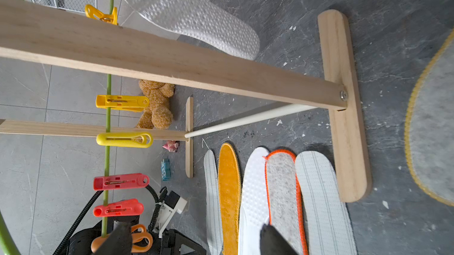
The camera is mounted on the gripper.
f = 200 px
> What's the approach-axis offset to the yellow clip at (x=131, y=139) from the fingertips (cm)?
12.8 cm
> In which direction and by how much should the end effector translate sideways to align with the yellow clip at (x=131, y=139) (cm)?
Left by 7.6 cm
